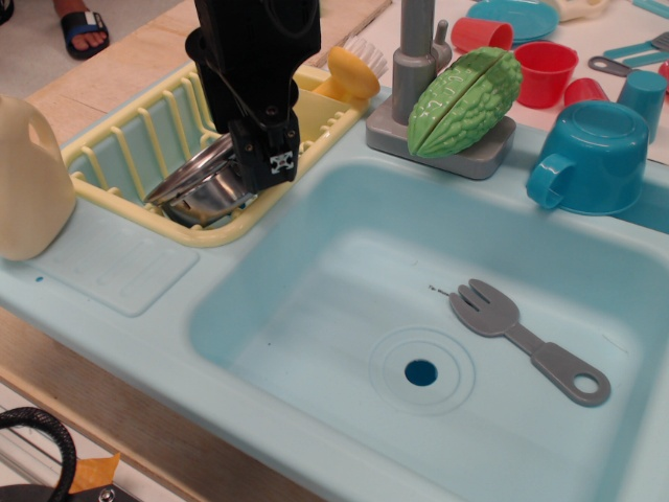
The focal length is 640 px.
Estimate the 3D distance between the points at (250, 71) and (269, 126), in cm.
3.3
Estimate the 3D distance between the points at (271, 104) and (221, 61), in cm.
3.0
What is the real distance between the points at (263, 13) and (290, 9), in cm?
1.1
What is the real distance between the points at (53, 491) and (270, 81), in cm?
19.6
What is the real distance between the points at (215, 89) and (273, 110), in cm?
7.7
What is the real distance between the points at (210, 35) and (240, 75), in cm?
2.0
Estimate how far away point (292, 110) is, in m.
0.278
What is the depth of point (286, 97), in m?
0.261
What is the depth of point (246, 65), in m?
0.272
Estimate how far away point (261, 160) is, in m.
0.286
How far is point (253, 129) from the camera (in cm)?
27.1
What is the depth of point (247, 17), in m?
0.255
